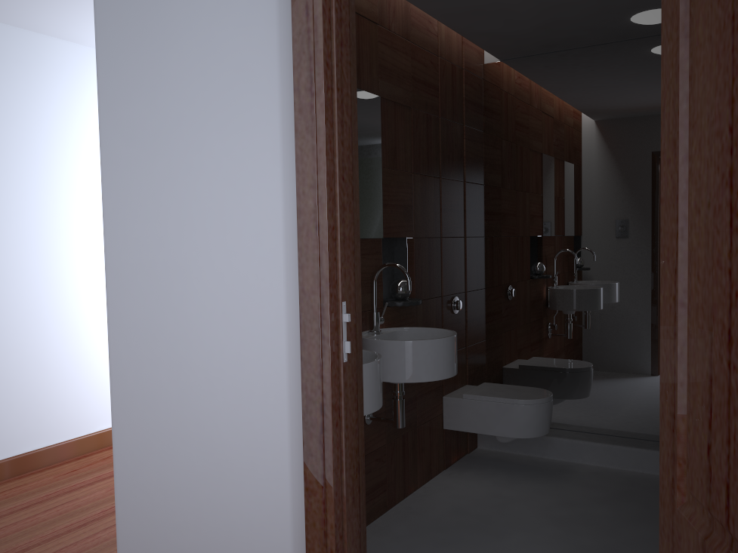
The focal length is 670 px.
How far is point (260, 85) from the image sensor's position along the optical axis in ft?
5.25

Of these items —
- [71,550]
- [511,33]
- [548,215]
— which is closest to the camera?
[71,550]

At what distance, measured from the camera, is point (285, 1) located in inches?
61.0

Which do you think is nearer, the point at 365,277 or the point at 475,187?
the point at 365,277

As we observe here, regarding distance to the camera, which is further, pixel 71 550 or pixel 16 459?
pixel 16 459

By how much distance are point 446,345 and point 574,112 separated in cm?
185

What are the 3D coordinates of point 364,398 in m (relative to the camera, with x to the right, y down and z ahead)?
(-0.01, 0.39, 2.14)

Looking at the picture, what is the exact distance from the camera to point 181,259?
1.77 meters

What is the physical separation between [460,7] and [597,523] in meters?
2.40

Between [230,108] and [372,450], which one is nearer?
[230,108]

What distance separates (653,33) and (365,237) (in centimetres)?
198

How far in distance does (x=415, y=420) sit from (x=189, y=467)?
171 centimetres

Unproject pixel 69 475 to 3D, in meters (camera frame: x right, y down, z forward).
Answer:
(-1.65, 1.10, 3.69)

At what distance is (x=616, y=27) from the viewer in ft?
11.2

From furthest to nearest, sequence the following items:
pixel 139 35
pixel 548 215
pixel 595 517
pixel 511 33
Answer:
pixel 548 215, pixel 511 33, pixel 595 517, pixel 139 35

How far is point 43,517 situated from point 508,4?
3196 millimetres

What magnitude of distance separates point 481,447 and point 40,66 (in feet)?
11.1

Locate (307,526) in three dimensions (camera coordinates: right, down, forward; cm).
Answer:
(-14, 57, 154)

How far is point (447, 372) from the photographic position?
2.68 m

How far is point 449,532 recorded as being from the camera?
2.88 m

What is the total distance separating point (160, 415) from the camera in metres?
1.85

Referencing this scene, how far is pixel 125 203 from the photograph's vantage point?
187cm

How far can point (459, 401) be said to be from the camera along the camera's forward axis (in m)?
3.56
